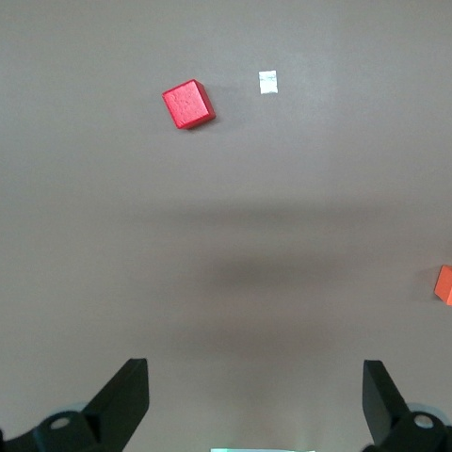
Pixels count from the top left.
(1) what's the side-to-side gap from the fingers to the red block at <187, 101>
(in cm)
Solution: 11.1 cm to the left
(2) How far does the hand have to reach forward to get level with the red block at <187, 101>, in cm?
Solution: 33.3 cm
